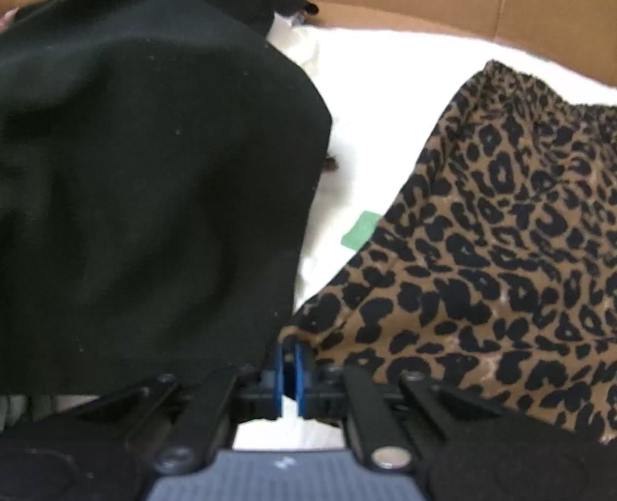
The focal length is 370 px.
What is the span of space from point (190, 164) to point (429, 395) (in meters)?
0.150

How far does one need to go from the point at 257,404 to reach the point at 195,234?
118 millimetres

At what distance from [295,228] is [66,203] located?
131mm

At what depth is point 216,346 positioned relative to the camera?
0.188 m

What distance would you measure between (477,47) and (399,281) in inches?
14.06

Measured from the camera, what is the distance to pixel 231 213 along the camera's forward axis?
0.653ft

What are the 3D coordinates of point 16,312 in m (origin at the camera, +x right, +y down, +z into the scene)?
(-0.139, 0.029, 0.131)

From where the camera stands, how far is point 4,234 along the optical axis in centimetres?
12.4

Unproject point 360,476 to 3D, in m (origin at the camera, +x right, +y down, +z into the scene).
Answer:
(0.010, 0.039, 0.054)

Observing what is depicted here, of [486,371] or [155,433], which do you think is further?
[486,371]

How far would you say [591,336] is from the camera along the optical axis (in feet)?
0.612

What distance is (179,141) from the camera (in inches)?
6.42

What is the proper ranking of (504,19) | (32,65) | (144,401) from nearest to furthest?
(144,401), (32,65), (504,19)

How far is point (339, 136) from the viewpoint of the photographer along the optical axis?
28.8 centimetres

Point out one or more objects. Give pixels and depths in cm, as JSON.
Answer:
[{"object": "leopard-print skirt", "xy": [534, 272], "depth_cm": 20.5}, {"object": "black garment", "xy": [101, 194], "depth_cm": 15.1}, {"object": "white bedding", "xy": [382, 85], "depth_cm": 32.2}]

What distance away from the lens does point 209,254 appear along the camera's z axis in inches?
7.68

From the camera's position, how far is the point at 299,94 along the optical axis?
0.205 m

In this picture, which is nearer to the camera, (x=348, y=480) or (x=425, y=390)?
(x=348, y=480)
